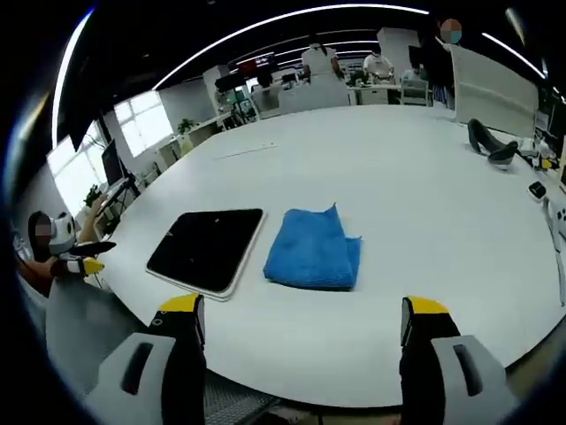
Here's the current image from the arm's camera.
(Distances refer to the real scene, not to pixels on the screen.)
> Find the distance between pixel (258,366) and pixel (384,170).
About 37.8 cm
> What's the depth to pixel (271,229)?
About 27.8 cm
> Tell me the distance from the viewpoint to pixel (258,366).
About 13.5 cm
